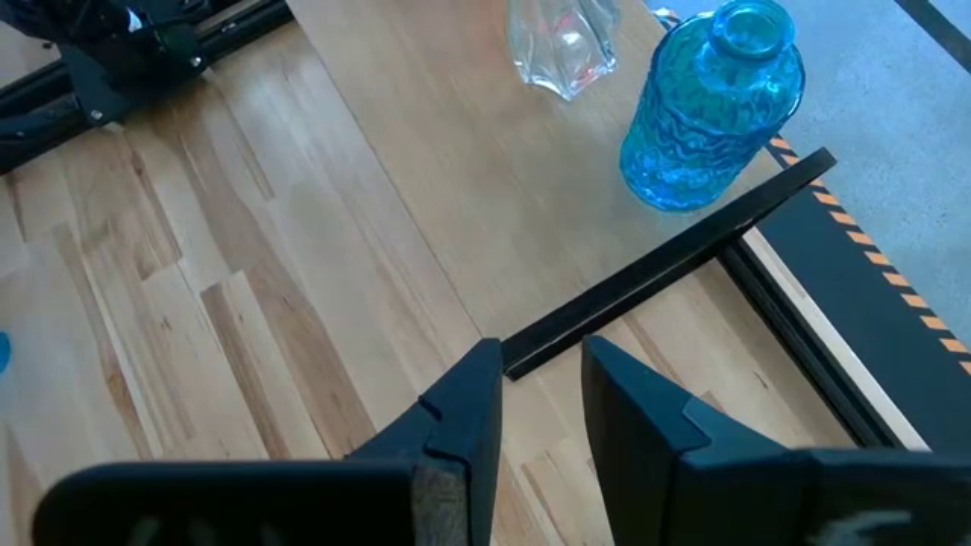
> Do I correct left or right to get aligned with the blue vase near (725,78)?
right
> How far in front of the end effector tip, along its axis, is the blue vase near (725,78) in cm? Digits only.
10.9
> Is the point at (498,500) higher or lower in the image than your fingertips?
lower
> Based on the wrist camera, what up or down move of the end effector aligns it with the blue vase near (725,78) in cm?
6.0 up
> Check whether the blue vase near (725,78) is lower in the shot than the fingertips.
no
